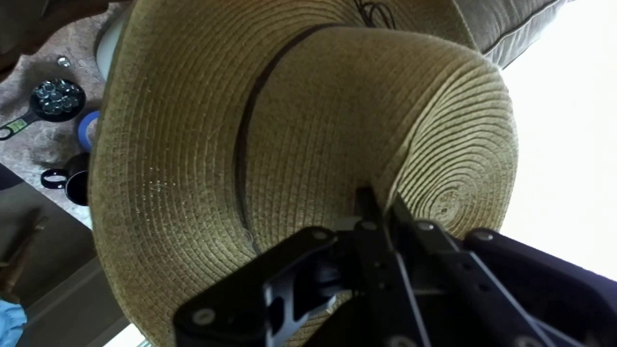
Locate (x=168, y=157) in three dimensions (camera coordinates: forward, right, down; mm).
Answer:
(179, -72, -9)

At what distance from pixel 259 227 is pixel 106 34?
2.271 feet

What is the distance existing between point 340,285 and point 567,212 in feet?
3.334

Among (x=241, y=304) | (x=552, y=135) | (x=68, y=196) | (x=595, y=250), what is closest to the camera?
(x=241, y=304)

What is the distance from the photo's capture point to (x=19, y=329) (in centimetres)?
94.6

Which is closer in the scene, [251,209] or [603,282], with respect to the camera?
[603,282]

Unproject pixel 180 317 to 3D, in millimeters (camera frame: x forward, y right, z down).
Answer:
(83, -31, 34)

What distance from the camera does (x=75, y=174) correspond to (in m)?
0.688

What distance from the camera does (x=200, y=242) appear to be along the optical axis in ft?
0.606

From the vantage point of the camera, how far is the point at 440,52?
165 mm

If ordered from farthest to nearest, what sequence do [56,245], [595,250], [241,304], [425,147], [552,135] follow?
[56,245] → [552,135] → [595,250] → [425,147] → [241,304]

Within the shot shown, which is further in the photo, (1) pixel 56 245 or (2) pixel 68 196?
(1) pixel 56 245

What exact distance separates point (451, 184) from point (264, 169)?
0.315 ft

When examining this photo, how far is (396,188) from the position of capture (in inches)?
6.14

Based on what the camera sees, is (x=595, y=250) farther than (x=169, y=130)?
Yes

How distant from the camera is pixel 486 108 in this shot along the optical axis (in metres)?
0.172

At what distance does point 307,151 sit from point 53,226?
147.2 centimetres

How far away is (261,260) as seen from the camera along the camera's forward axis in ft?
0.348

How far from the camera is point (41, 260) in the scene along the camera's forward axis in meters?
1.316

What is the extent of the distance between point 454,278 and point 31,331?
1670mm

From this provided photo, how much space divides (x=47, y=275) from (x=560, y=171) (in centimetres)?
176.9

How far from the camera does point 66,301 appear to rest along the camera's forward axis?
4.330 feet

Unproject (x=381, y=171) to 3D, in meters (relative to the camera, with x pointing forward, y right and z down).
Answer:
(0.156, 0.031, -0.001)
